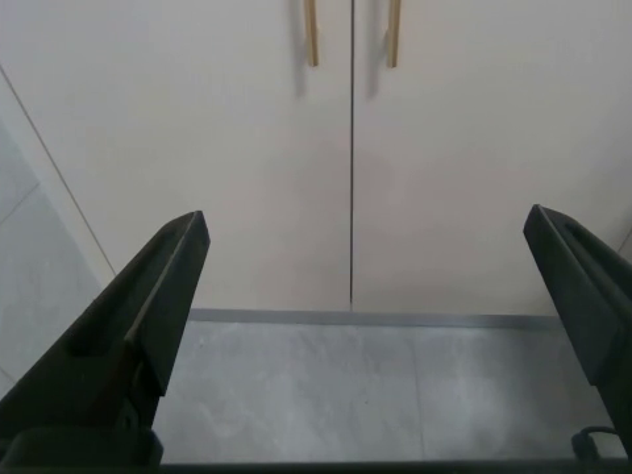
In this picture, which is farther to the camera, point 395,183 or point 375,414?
point 375,414

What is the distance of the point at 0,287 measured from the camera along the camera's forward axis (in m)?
0.54

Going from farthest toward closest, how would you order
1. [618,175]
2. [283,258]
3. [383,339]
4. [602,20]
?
1. [383,339]
2. [283,258]
3. [618,175]
4. [602,20]

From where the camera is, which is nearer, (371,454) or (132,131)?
(132,131)

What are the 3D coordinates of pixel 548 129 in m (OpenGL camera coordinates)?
(0.265, 0.122, -0.470)

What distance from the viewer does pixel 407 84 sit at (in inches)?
17.88

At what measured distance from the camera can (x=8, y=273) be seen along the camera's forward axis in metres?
0.55

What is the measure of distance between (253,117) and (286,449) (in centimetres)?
51.9

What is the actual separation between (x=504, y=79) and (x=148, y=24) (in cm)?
37.2

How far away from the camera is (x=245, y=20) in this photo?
1.398ft

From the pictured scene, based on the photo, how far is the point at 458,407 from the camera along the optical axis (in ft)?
2.31

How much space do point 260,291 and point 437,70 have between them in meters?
0.44

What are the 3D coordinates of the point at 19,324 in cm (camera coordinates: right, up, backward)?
(-39.0, -11.5, -56.9)

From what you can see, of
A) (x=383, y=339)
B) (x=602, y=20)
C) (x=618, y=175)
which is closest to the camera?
(x=602, y=20)

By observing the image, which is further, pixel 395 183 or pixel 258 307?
pixel 258 307

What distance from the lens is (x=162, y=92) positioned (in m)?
0.49

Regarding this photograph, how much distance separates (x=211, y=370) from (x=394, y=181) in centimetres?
50.2

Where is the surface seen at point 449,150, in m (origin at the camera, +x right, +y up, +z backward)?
(0.160, 0.103, -0.503)

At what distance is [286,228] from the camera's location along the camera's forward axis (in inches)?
24.10

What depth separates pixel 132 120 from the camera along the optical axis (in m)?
0.52

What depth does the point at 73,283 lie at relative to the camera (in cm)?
66.6

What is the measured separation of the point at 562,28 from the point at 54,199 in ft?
2.17

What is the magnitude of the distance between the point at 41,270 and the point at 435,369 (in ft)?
2.12
